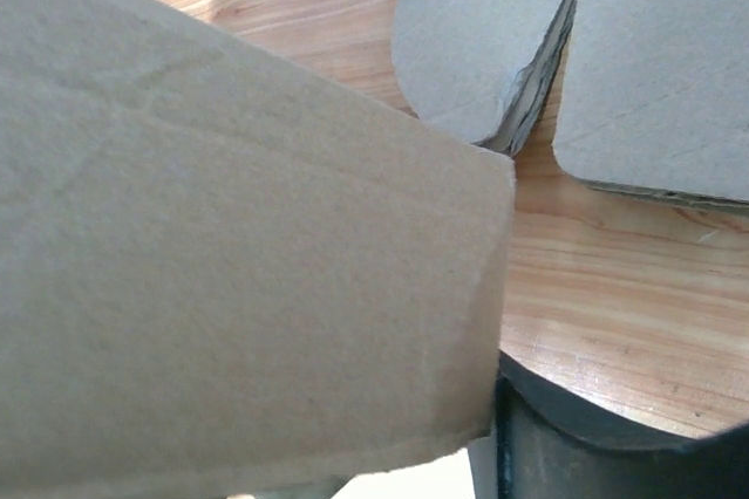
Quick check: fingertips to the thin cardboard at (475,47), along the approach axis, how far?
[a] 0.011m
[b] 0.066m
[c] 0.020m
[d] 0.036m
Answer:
[b]
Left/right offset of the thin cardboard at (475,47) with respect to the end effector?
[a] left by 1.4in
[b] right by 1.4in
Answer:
[b]
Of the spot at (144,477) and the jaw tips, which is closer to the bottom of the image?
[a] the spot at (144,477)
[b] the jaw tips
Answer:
[a]
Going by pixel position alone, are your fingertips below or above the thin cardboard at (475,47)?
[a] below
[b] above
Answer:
[a]
